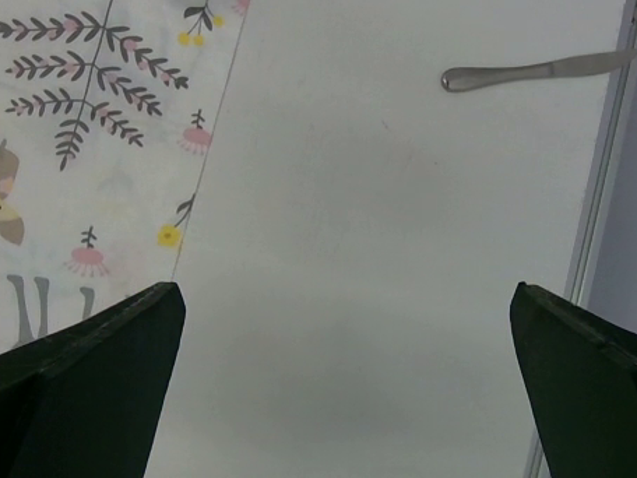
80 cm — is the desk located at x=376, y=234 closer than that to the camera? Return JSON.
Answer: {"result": true}
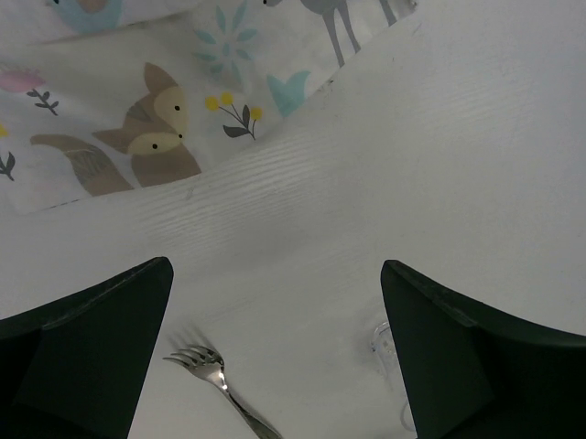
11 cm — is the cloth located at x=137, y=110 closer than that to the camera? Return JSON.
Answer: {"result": false}
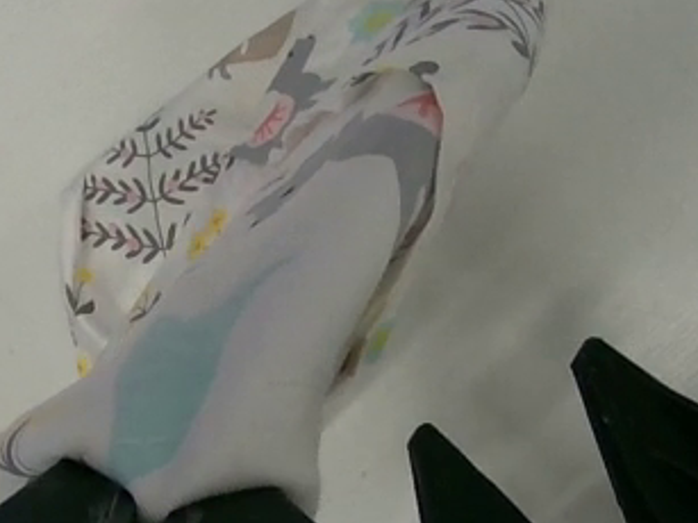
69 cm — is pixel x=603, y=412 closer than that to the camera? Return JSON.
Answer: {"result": true}
